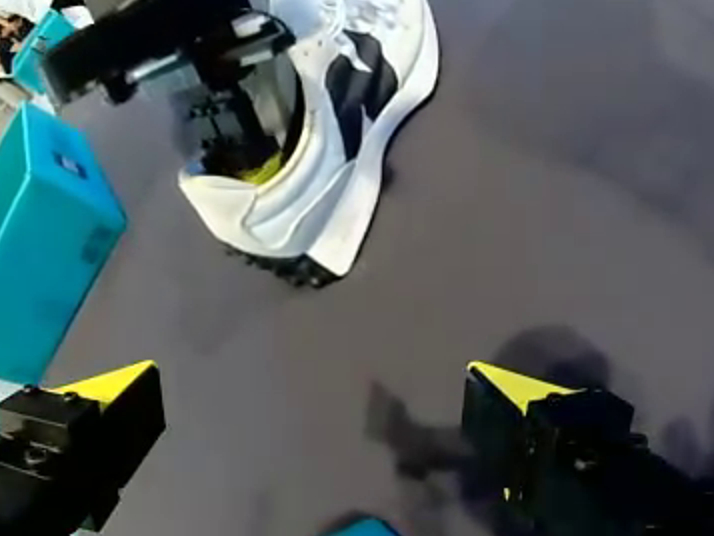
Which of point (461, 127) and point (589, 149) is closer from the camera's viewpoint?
point (589, 149)

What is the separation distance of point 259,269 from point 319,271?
0.229ft

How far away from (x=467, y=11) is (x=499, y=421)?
0.350 meters

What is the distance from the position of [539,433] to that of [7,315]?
543 mm

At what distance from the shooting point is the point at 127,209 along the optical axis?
1.510 ft

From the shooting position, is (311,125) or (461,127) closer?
(311,125)

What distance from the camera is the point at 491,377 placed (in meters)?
0.102

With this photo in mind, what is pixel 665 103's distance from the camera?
0.715 ft

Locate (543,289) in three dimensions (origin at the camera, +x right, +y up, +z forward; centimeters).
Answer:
(11.0, -1.5, 23.3)

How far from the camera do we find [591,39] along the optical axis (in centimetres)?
25.4

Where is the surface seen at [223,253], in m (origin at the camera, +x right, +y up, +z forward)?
(-0.117, 0.012, 0.358)

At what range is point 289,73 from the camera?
24.1cm

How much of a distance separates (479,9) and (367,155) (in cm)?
18.4

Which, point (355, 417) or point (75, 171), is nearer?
point (355, 417)

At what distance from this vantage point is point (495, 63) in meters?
0.289

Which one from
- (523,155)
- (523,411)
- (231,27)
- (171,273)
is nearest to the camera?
(523,411)

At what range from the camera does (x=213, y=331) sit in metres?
0.337

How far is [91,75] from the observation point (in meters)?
0.139

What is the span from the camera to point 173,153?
1.473 ft

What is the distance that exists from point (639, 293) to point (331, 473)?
217mm

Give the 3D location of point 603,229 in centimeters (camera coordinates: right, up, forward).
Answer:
(14.9, 1.8, 22.4)

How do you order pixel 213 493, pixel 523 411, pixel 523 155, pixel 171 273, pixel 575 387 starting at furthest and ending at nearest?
1. pixel 171 273
2. pixel 213 493
3. pixel 523 155
4. pixel 575 387
5. pixel 523 411

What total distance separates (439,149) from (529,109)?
0.239ft
